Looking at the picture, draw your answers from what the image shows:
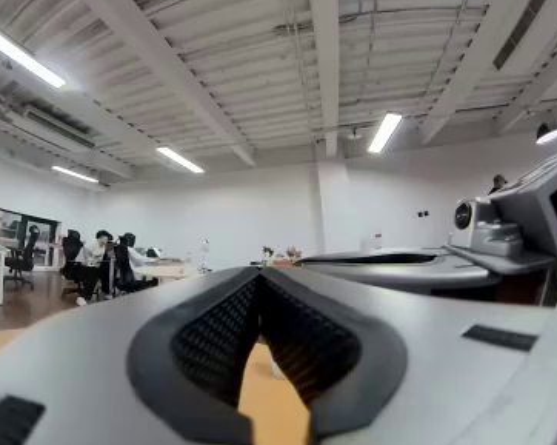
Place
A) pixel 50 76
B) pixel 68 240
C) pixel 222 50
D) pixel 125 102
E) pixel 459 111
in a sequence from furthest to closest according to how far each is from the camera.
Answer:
pixel 459 111 > pixel 68 240 > pixel 125 102 > pixel 222 50 > pixel 50 76

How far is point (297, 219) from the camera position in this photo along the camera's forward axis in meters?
4.280

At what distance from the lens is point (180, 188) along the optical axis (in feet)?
14.414

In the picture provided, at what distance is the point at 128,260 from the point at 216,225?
1752 millimetres

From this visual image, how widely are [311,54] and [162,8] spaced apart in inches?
59.92

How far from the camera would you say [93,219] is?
4.345m

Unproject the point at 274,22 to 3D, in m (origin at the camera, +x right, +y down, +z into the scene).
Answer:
(0.020, -1.687, 1.505)

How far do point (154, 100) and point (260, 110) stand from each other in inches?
58.04

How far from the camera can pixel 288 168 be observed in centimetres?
432.7

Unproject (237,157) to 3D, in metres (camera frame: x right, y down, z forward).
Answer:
(-0.795, -1.259, 4.394)

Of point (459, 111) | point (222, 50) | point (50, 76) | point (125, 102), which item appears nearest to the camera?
point (50, 76)

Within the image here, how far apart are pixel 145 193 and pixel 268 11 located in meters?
4.261

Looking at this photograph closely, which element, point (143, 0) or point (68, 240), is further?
point (68, 240)

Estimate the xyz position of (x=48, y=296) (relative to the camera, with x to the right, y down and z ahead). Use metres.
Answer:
(-3.095, 1.287, 2.421)

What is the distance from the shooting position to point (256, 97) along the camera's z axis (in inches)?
103.87

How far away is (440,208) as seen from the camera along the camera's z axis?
13.189ft

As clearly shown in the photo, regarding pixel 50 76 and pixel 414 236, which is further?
pixel 414 236

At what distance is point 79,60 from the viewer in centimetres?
148.3

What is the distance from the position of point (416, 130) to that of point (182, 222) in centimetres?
488.1

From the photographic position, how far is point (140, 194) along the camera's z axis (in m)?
4.399

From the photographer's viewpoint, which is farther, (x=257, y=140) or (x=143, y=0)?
(x=257, y=140)

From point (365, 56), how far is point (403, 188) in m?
2.734

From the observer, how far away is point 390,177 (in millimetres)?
4132
